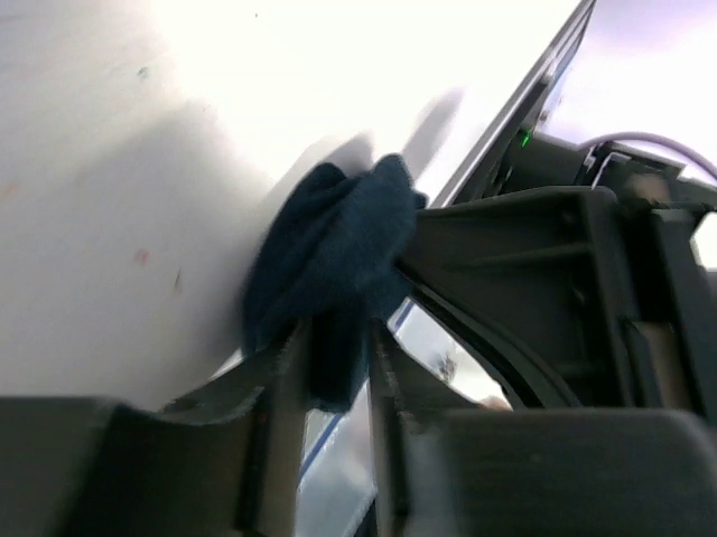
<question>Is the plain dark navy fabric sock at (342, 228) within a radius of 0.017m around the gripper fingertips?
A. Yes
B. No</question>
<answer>B.</answer>
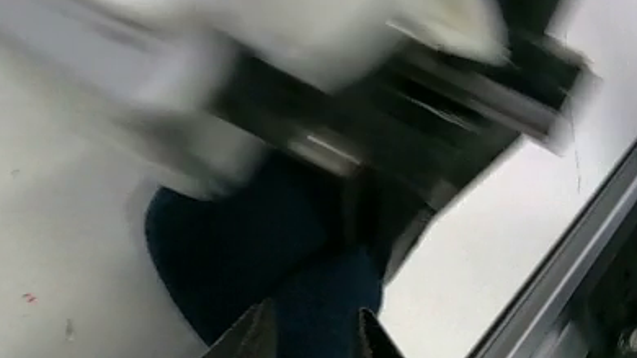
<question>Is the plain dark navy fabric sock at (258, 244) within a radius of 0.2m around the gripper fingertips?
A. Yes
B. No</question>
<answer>A.</answer>
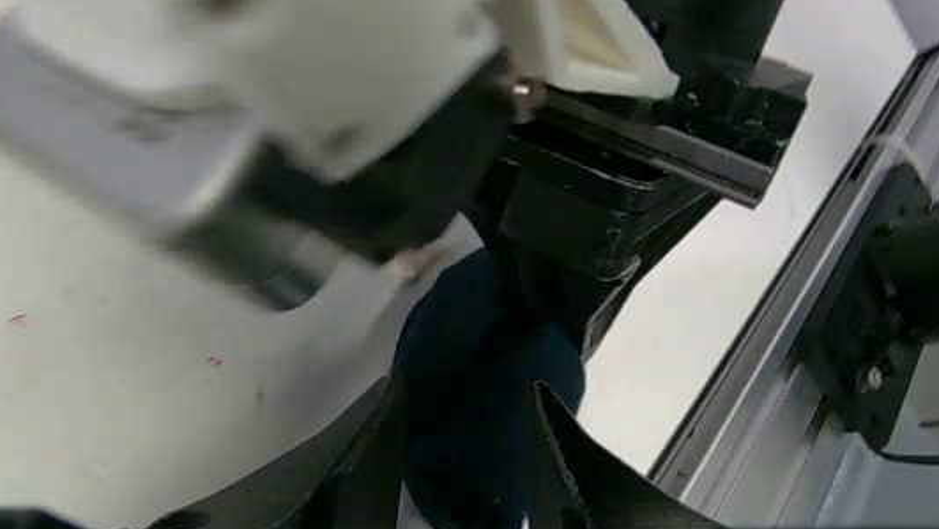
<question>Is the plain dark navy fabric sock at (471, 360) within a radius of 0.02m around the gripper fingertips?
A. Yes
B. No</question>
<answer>B.</answer>
